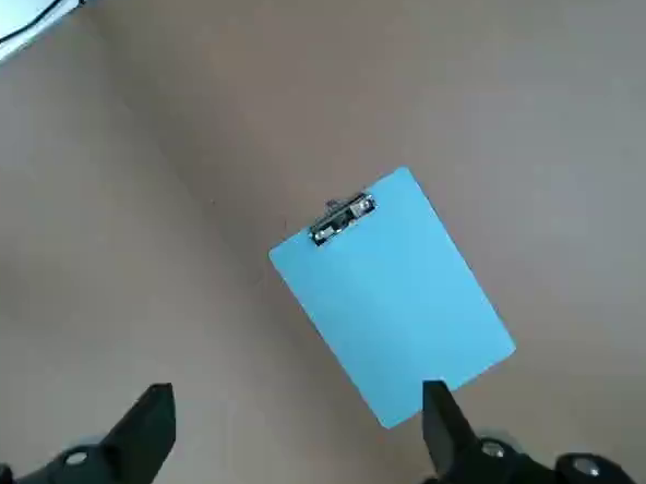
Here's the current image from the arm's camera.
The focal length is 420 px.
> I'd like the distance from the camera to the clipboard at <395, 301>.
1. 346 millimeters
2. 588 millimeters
2.
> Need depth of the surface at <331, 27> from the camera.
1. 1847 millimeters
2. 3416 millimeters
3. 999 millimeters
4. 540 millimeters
4.
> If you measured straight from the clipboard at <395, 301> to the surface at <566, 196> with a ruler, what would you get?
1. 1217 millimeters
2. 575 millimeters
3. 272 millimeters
3.
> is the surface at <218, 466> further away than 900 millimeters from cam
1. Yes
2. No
2.
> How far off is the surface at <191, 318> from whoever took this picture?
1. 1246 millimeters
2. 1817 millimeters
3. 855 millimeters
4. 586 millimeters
4.
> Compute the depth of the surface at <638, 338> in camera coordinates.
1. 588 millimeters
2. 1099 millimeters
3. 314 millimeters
1.
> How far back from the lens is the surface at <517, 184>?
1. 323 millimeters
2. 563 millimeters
2.
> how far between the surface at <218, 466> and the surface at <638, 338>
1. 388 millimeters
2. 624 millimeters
2.
